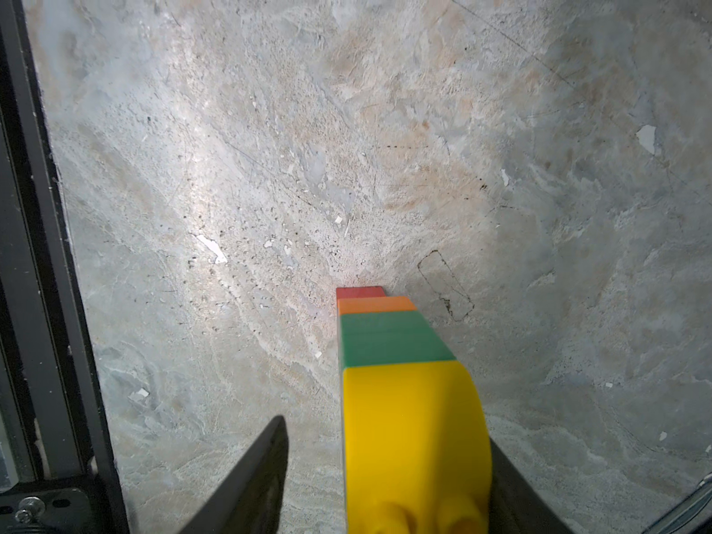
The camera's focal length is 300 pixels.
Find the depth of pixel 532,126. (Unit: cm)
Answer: Its depth is about 21 cm.
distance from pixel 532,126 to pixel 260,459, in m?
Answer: It comes to 0.24 m.
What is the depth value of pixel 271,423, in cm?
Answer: Approximately 9 cm.
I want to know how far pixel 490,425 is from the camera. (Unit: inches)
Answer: The camera is 10 in from pixel 490,425.
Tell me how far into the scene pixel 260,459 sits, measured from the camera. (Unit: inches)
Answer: That's 3 in.
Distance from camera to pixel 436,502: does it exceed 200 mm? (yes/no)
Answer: No
